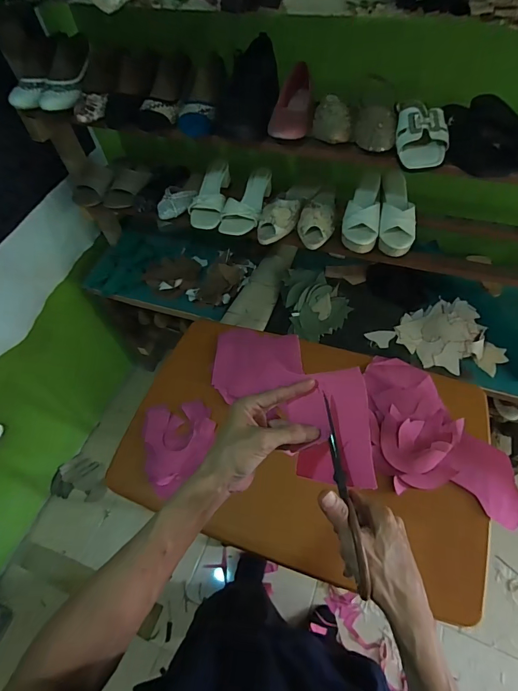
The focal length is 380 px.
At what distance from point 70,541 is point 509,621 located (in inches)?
59.96

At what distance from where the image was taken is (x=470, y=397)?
0.805 meters

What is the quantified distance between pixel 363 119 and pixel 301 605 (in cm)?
138.0

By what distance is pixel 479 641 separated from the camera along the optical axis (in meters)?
1.156

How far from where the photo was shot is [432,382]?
33.45 inches

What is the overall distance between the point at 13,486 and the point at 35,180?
3.350 feet

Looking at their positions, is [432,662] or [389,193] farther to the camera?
[389,193]

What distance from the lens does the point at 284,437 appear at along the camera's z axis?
1.318 feet

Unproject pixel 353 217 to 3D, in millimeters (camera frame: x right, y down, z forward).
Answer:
(217, -293, 862)

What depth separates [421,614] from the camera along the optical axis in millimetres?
340

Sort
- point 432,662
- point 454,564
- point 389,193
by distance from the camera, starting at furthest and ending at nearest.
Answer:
point 389,193, point 454,564, point 432,662

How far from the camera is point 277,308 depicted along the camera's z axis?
1083 mm

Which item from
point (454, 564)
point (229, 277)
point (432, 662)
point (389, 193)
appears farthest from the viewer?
point (229, 277)

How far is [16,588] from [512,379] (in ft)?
5.820

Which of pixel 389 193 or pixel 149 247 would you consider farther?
pixel 149 247

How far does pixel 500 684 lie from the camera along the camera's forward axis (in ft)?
3.607

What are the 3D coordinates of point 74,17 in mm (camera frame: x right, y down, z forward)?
(-500, -890, 1017)

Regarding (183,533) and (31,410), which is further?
(31,410)

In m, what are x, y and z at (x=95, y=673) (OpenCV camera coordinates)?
(-0.148, 0.297, 0.340)

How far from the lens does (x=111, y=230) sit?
1.294 meters

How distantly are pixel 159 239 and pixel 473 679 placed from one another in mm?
1690

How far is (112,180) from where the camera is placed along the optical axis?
1.073 meters

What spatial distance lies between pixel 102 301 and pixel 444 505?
1257mm
